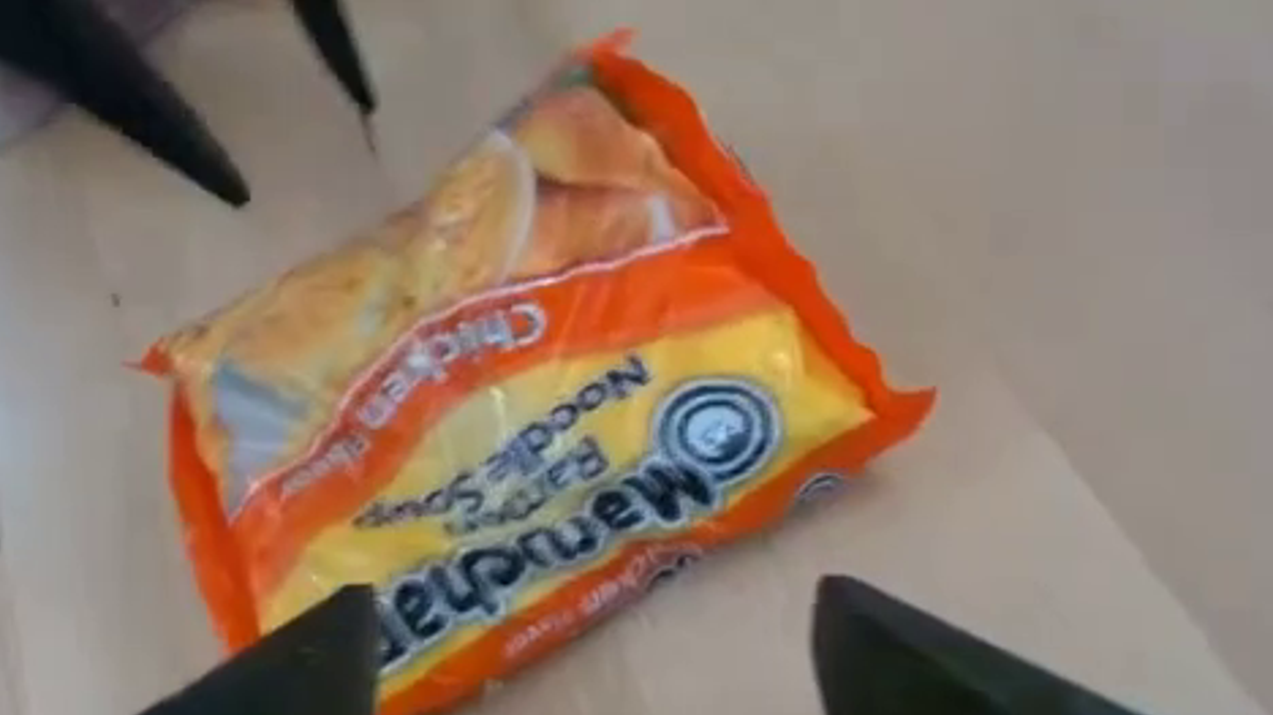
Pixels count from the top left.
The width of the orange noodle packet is 13.8 centimeters.
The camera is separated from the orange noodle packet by 16.9 centimeters.
